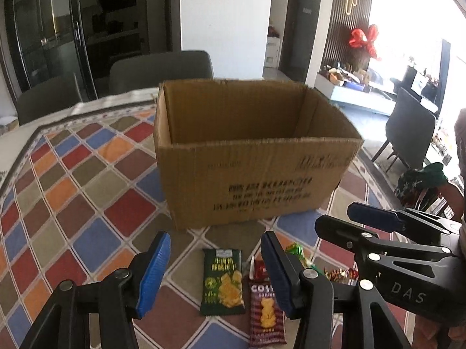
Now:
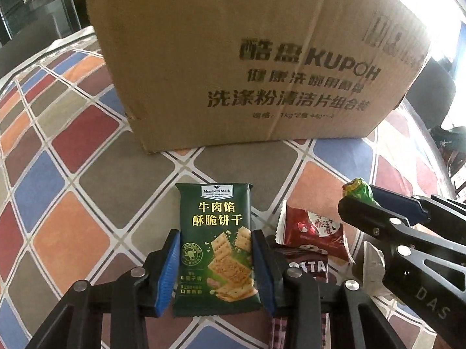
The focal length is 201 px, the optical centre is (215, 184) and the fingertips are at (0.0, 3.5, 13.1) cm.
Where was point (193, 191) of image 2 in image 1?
[211, 253]
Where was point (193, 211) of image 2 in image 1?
[212, 262]
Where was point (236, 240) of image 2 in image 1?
[233, 276]
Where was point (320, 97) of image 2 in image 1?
[275, 198]
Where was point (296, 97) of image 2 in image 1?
[260, 201]
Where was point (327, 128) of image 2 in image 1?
[285, 210]
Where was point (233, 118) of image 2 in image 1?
[226, 213]
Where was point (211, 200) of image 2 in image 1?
[221, 257]
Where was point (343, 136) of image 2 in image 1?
[298, 211]
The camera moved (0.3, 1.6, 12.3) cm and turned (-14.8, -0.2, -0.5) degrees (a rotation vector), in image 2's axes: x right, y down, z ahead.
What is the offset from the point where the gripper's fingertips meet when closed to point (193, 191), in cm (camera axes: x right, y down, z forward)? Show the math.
Same point in image 1: (211, 253)
Lens distortion: too large to triangulate
Estimated depth ≈ 12.6 cm
Right of the camera = (x − centre x) × depth ÷ focal length = (193 − 215) × 12.6 ÷ 201 = -1.4 cm
Down from the camera = (y − centre y) × depth ÷ focal length = (191 − 184) × 12.6 ÷ 201 = 0.4 cm
From the fingertips = (right, down, depth) − fingertips = (-1.4, 0.4, 12.6) − (0.0, 3.5, 13.1) = (-1.4, -3.1, -0.5) cm
Would the fingertips close on that exact spot? no
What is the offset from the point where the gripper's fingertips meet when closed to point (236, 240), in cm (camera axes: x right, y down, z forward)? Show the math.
Same point in image 1: (233, 276)
Lens distortion: too large to triangulate
Estimated depth ≈ 11.4 cm
Right of the camera ≈ 1.3 cm
Down from the camera ≈ 3.3 cm
From the fingertips = (right, down, depth) − fingertips = (1.3, 3.3, 11.4) − (0.0, 3.5, 13.1) = (1.3, -0.2, -1.7) cm
Would the fingertips close on that exact spot? yes
